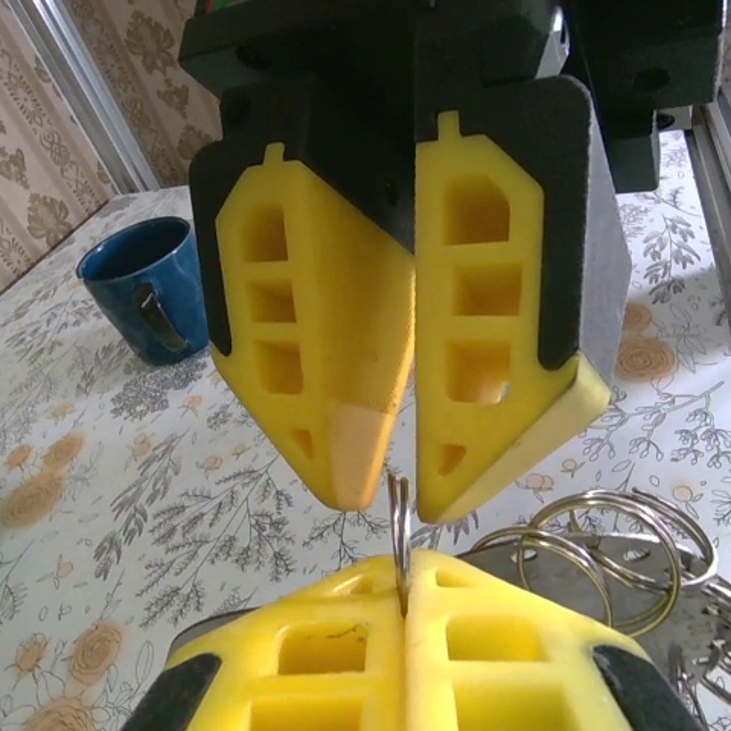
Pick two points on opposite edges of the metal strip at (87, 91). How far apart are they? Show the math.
True span ≈ 5.4 cm
Edges: (68, 103), (104, 82)
Span in pixels = √((104 − 68)² + (103 − 82)²) = 42 px
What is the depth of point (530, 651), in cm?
7.0
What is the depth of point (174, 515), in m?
0.349
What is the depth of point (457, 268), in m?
0.089
